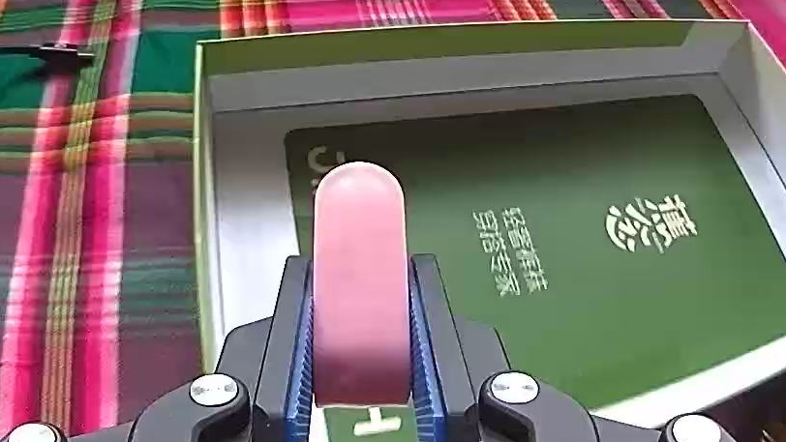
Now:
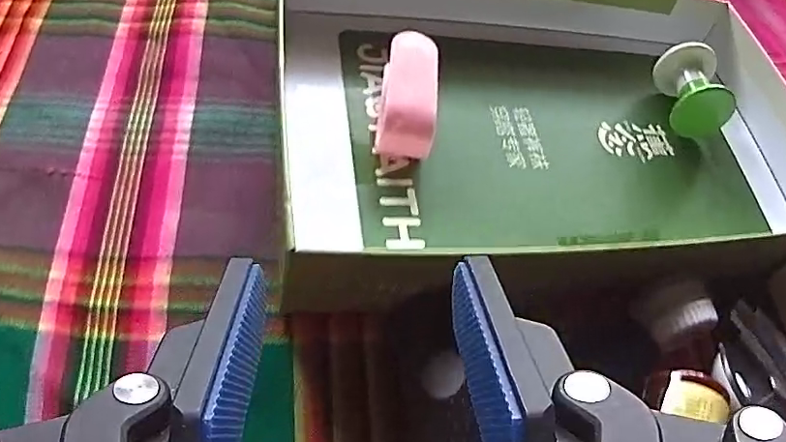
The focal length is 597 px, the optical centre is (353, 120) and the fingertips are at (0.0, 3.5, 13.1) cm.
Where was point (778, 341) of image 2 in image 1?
out of view
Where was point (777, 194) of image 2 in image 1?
out of view
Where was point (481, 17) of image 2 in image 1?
[455, 85]
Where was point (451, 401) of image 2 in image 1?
out of view
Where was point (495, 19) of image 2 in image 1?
[472, 85]
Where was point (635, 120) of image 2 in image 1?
[649, 194]
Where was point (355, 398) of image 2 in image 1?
out of view
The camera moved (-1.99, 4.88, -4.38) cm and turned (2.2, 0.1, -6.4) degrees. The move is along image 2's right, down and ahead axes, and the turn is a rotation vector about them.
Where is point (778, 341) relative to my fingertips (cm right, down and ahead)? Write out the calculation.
Match in image 1: out of view, so can't triangulate
Estimated depth ≈ 17.0 cm
Right of the camera ≈ 15.9 cm
Down from the camera ≈ 8.3 cm
From the fingertips = (right, down, depth) - fingertips = (15.9, 8.3, 17.0) - (0.0, 3.5, 13.1) = (15.9, 4.8, 3.9) cm
Between the fingers? no
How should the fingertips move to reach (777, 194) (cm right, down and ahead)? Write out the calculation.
Match in image 1: out of view, so can't triangulate
Estimated depth ≈ 23.4 cm
Right of the camera ≈ 20.5 cm
Down from the camera ≈ 3.6 cm
From the fingertips = (right, down, depth) - fingertips = (20.5, 3.6, 23.4) - (0.0, 3.5, 13.1) = (20.5, 0.1, 10.3) cm
Between the fingers? no
